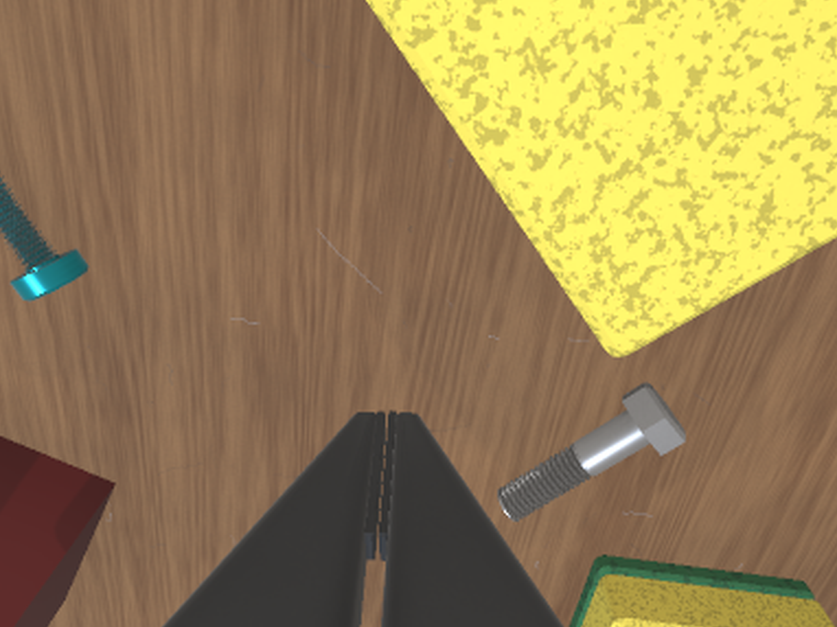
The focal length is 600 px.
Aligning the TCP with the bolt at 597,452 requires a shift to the right.
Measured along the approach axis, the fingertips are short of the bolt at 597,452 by 1.6 cm.
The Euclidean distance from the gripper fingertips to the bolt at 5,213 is 9.3 cm.
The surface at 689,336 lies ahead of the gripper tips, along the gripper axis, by 3.1 cm.
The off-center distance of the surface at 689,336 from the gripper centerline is 7.2 cm right.
